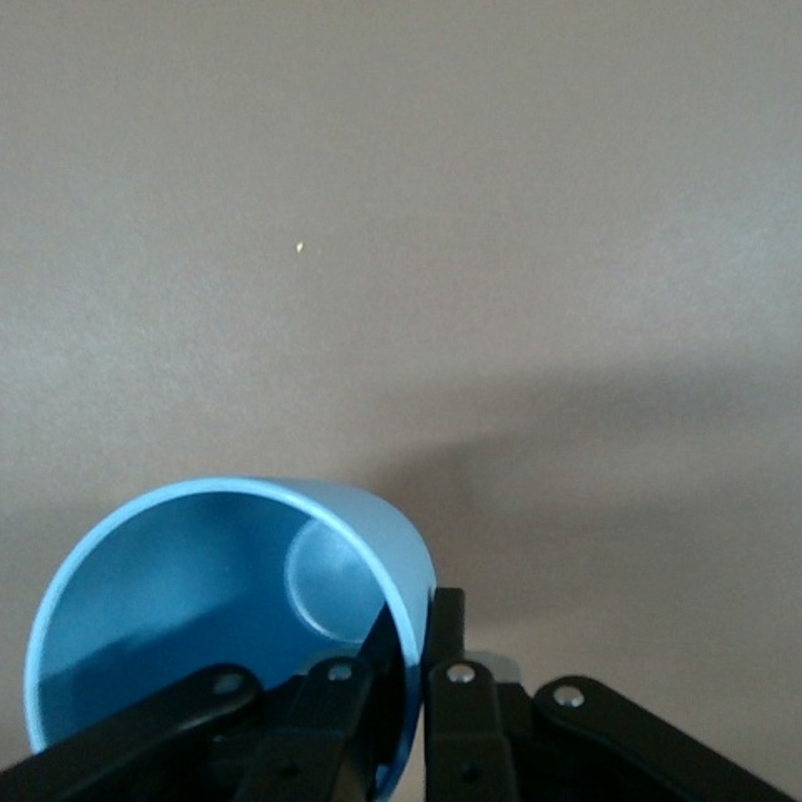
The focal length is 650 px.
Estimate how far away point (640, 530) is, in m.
0.28
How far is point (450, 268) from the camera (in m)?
0.27
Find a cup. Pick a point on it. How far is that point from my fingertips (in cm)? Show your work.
Where the fingertips would meet: at (422, 653), depth ≈ 16.4 cm
Cup: at (209, 585), depth ≈ 17.7 cm
Ahead = object depth − fingertip depth = 17.7 − 16.4 = 1.3 cm
Right of the fingertips ≈ -5.9 cm
Down from the fingertips ≈ -1.4 cm
Straight-line distance = √(ahead² + right² + down²) = √(1.3² + (-5.9)² + (-1.4)²) = 6.2 cm
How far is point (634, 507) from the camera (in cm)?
28.4
